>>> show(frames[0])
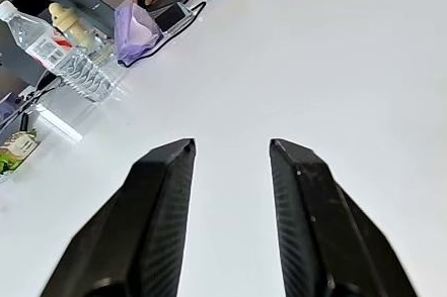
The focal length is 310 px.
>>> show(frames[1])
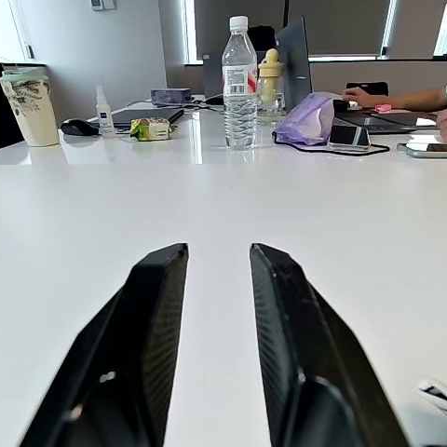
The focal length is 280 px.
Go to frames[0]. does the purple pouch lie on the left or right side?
left
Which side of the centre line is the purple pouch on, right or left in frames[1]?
right
